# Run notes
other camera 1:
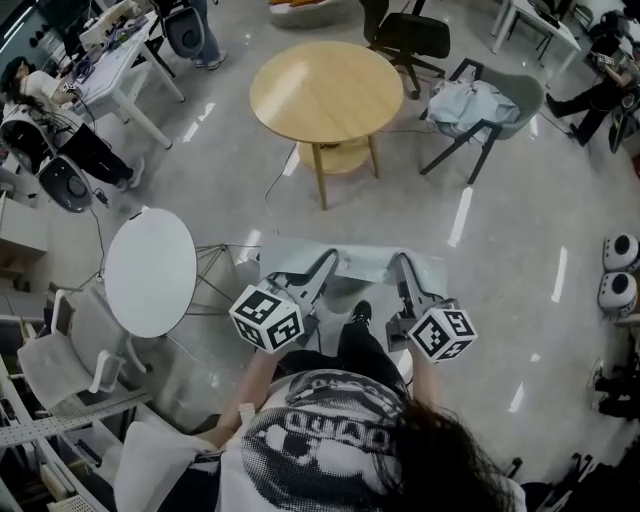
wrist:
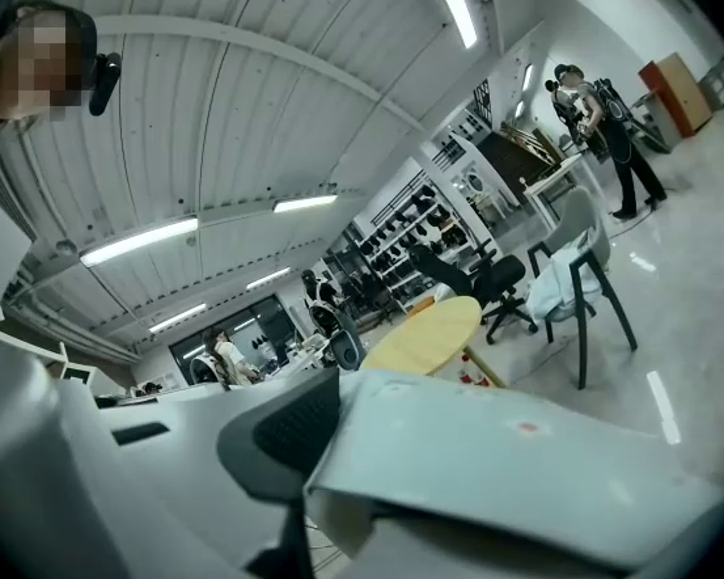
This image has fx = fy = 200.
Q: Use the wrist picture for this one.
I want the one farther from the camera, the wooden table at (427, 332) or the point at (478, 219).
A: the point at (478, 219)
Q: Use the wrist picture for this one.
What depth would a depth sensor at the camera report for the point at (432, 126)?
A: 279 centimetres
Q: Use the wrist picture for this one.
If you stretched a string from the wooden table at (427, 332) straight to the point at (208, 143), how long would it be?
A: 229 centimetres
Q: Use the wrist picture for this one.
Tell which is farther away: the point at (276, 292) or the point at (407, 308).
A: the point at (276, 292)
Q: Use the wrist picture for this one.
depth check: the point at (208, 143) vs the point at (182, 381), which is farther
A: the point at (182, 381)
